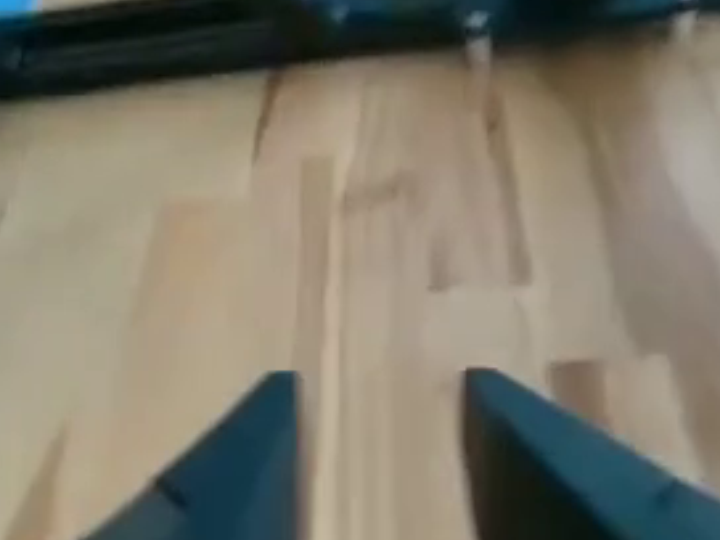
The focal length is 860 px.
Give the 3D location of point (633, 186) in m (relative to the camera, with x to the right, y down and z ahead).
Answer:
(0.124, -0.038, 0.394)

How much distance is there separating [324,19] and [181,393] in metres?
0.237

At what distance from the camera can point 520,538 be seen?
0.275 ft

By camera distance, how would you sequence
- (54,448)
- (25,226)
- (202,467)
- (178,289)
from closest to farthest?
(202,467) < (54,448) < (178,289) < (25,226)

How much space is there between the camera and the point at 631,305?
0.348 meters

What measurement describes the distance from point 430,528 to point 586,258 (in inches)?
5.45

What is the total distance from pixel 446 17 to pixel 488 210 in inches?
5.51

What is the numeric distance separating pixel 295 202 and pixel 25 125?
195 mm

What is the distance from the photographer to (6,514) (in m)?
0.322

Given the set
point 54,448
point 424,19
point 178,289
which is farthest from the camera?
point 424,19

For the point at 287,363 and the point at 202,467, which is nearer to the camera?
the point at 202,467

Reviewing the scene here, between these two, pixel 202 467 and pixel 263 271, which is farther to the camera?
pixel 263 271

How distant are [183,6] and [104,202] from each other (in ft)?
0.514

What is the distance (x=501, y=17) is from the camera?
0.470 meters

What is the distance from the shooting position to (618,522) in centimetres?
6.7

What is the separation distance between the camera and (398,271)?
1.245 feet

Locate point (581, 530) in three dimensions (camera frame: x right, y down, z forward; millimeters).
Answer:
(18, 21, 70)

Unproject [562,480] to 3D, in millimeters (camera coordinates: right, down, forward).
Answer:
(17, 18, 74)

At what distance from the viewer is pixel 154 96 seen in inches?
19.66

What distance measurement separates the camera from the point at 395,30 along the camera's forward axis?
1.586ft

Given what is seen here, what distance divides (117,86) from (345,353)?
258 millimetres

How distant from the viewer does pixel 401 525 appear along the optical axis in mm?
299
